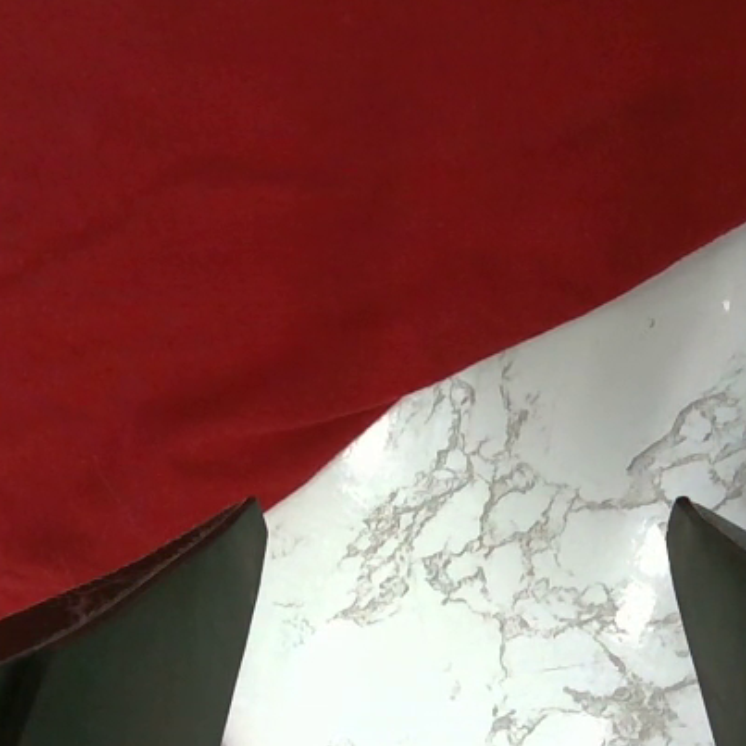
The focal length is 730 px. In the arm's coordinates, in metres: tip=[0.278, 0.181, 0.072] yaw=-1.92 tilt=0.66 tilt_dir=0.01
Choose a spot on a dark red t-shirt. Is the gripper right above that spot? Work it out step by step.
Dark red t-shirt: at (347, 198)
Spot straight below the gripper: (521, 441)
Error right in the image ≈ -0.046 m
Error up in the image ≈ 0.067 m
Image right, in the arm's axes = (cos(yaw), sin(yaw)) = (cos(-1.92), sin(-1.92)) = (-0.342, -0.940)
Image up, in the arm's axes = (-sin(yaw), cos(yaw)) = (0.940, -0.342)
Move = error right × image right + error up × image up = -0.046 × (-0.342, -0.940) + 0.067 × (0.940, -0.342) = (0.079, 0.020) m
Target = tip + move = (0.278, 0.181) + (0.079, 0.020) = (0.357, 0.201) m
Distance to move = √(0.079² + 0.020²) = 0.081 m
Lined up (within 0.02 m)? 0.081 ≥ 0.02, so no
